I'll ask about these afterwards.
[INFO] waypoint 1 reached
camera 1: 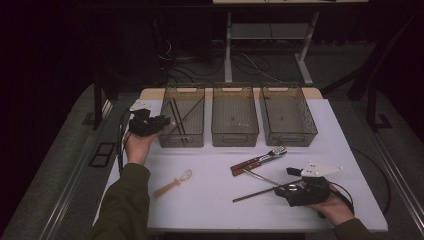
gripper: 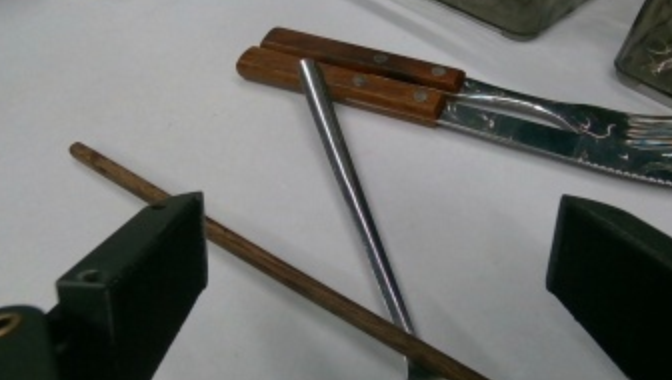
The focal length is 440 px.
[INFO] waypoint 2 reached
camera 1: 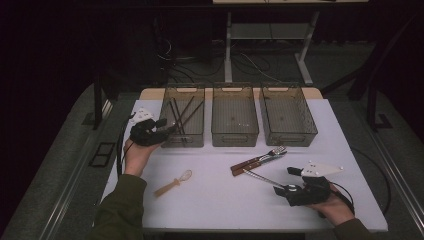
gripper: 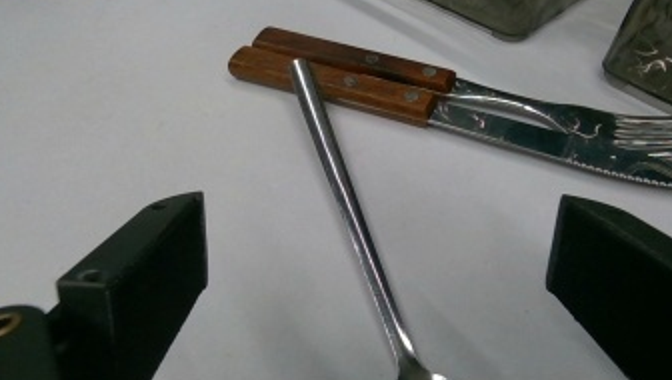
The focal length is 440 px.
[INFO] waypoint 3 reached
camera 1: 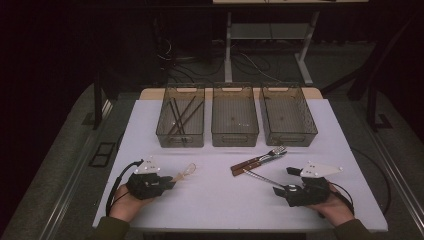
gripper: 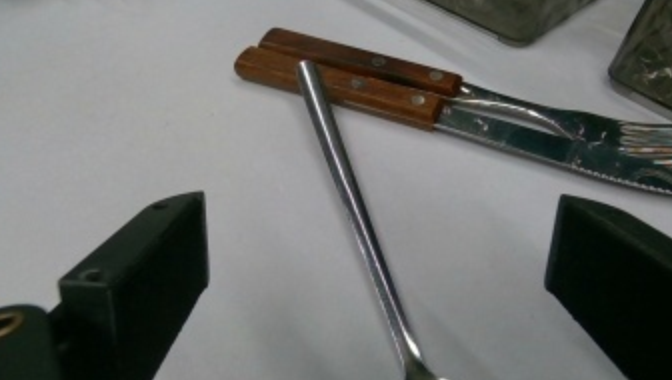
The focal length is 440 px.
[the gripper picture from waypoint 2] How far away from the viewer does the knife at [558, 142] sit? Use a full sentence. The depth of the knife at [558, 142] is 161 mm.
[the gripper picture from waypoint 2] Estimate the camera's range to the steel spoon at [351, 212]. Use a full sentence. The camera is separated from the steel spoon at [351, 212] by 153 mm.
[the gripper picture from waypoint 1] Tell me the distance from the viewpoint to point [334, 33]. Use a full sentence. Along the camera's viewing axis, point [334, 33] is 226 mm out.
